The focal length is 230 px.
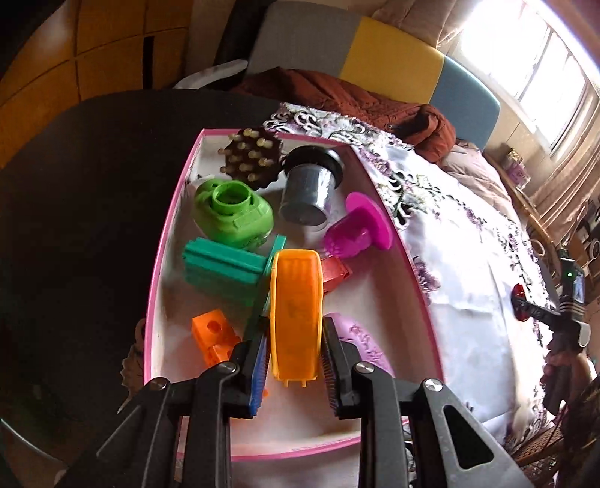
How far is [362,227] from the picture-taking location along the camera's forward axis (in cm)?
17.3

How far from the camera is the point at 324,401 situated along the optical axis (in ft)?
0.434

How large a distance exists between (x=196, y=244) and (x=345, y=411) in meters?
0.121

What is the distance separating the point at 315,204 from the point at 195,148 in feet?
0.483

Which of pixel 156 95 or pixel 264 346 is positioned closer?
pixel 264 346

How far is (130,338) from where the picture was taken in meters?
0.126

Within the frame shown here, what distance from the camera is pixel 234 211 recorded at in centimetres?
15.2

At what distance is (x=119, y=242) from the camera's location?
0.161m

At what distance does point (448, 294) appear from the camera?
212mm

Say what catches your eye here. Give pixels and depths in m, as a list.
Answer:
- teal ribbed block (221, 268): 0.131 m
- orange holed block (212, 334): 0.116 m
- dark brown spiked disc (251, 158): 0.186 m

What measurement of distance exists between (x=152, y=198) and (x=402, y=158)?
40.2 cm

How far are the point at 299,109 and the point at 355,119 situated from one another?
0.384 feet

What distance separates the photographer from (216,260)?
0.434ft

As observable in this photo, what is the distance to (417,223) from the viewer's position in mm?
261

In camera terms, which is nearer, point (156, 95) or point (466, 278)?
point (466, 278)

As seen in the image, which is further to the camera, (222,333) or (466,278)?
(466,278)

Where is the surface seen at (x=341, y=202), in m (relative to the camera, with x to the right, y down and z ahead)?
(0.050, -0.065, 0.239)

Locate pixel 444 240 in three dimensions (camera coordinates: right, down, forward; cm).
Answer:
(20.2, -3.0, 26.4)
